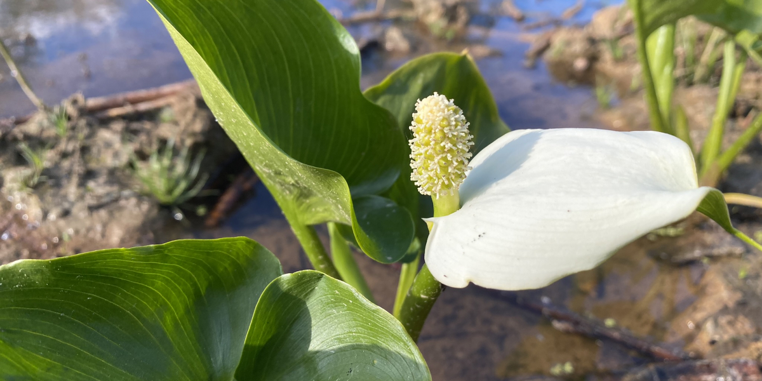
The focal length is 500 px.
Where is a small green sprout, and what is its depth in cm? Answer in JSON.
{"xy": [171, 174], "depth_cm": 20.4}
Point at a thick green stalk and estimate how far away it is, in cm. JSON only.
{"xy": [424, 279], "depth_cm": 9.2}
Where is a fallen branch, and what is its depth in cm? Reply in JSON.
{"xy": [593, 327], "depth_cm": 16.8}
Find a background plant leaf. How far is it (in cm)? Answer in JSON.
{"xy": [423, 86], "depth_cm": 11.6}
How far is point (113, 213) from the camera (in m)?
0.192
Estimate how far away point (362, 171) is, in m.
0.107
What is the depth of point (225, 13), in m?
0.084
